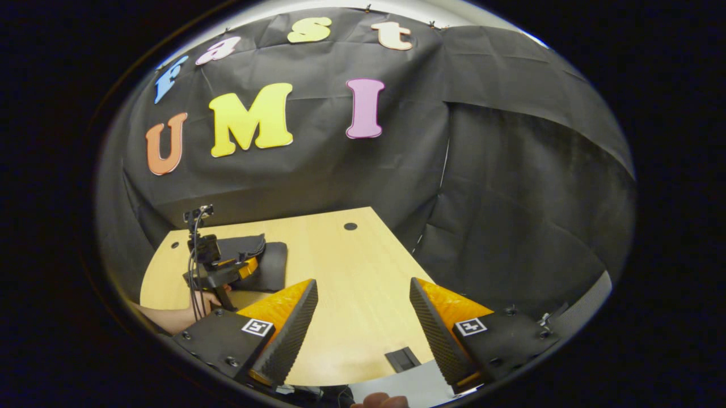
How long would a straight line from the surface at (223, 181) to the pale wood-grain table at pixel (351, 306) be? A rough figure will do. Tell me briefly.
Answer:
About 71 centimeters.
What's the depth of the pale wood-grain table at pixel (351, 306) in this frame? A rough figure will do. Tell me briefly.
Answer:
The depth is 38 centimeters.
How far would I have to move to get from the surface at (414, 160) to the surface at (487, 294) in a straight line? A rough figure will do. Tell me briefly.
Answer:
Around 93 centimeters.
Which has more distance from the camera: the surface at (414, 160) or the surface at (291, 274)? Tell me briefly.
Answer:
That would be the surface at (414, 160).
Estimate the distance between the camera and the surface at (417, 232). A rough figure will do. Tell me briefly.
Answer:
About 107 centimeters.
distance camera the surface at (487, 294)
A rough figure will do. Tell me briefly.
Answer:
Looks like 73 centimeters.
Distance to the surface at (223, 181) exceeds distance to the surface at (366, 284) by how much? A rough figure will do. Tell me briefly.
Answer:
The surface at (223, 181) is 13 centimeters farther back.
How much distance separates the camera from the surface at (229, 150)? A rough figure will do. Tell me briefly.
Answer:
Around 53 centimeters.
